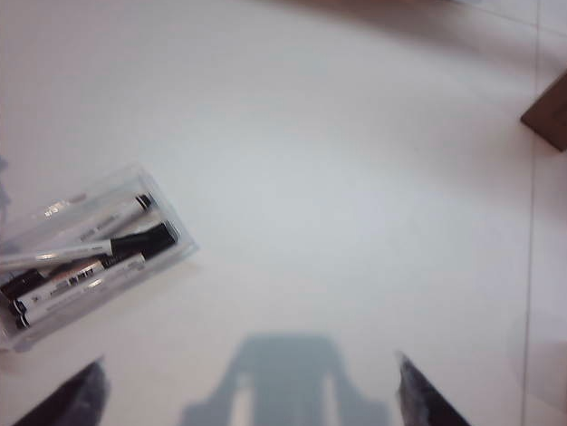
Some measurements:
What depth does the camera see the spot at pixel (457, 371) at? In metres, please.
0.382 m.
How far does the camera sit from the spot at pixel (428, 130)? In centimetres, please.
Somewhere near 50.1 cm.
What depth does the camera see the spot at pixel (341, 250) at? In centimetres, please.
The spot at pixel (341, 250) sits about 42.1 cm away.
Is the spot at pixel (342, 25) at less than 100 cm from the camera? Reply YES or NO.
YES.
